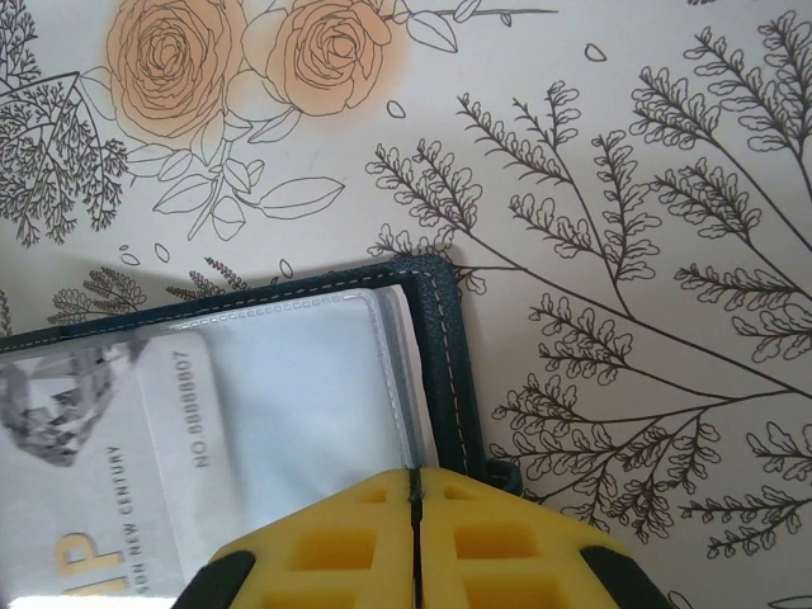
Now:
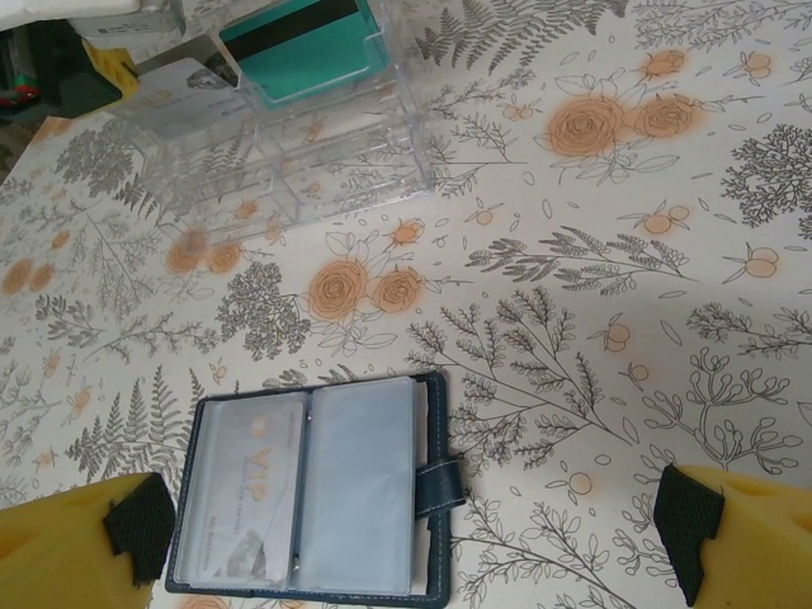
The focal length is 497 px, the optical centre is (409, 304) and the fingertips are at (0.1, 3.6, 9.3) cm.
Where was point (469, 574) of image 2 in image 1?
out of view
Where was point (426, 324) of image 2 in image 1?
[421, 149]
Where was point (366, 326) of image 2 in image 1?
[259, 158]
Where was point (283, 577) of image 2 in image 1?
out of view
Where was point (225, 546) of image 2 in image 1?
out of view
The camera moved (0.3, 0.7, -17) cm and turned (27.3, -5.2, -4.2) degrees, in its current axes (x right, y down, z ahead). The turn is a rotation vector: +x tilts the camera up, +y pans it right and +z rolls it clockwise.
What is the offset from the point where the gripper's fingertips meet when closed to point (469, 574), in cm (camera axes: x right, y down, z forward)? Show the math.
Match in image 1: out of view, so can't triangulate
Depth by eye ~ 21.1 cm
Right of the camera = (x - centre x) * depth / focal length = (469 - 409) * 21.1 / 497 = 2.5 cm
Down from the camera = (y - centre y) * depth / focal length = (574 - 304) * 21.1 / 497 = 11.5 cm
From the fingertips = (right, down, depth) - fingertips = (2.5, 11.5, 21.1) - (0.1, 3.6, 9.3) = (2.4, 7.9, 11.8) cm
Between the fingers? no
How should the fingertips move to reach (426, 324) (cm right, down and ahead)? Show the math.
Match in image 1: (421, 149)
Lens distortion: small
Corrected for the turn = (421, 149) rotated by (-27.3, 5.2, 4.2) degrees = (469, 394)
Parallax in y = 394 - 324 = 70 px
Pixels from centre = 394 - 304 = 90 px
Depth = (focal length * move down - pixels from centre * move ahead) / parallax = (497 * 0.7 - 90 * (-17)) / 70 = (347.9 - (-1530)) / 70 = 1877.9 / 70 = 26.8 cm
Right of the camera = (x - centre x) * depth / focal length = (426 - 409) * 26.8 / 497 = 0.9 cm
Down from the camera = (y - centre y) * depth / focal length = (324 - 304) * 26.8 / 497 = 1.1 cm
From the fingertips = (right, down, depth) - fingertips = (0.9, 1.1, 26.8) - (0.1, 3.6, 9.3) = (0.8, -2.5, 17.5) cm
Between the fingers? no
